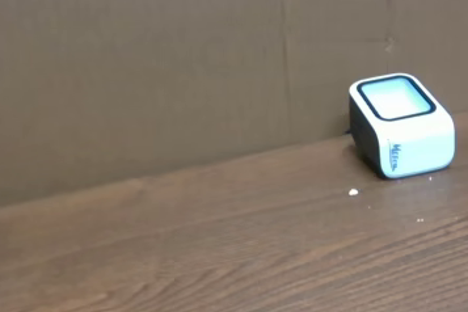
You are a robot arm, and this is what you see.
Camera-to-white scanner at (x=400, y=125) range?
approx. 47.9 centimetres
will need to grip the white scanner at (x=400, y=125), how wide is it
approx. 11.4 centimetres
